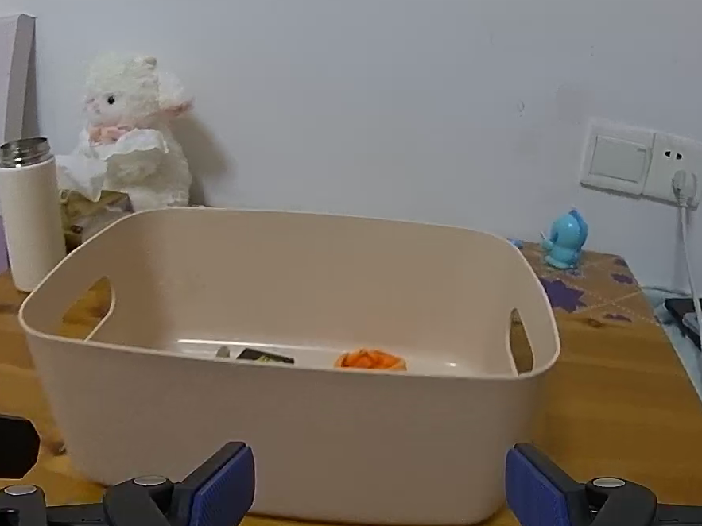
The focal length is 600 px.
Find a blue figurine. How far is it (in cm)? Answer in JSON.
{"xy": [561, 245], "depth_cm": 68.2}
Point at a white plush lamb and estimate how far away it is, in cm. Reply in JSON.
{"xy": [129, 152], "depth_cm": 61.8}
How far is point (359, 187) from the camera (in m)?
0.757
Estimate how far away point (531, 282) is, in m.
0.370
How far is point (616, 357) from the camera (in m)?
0.523
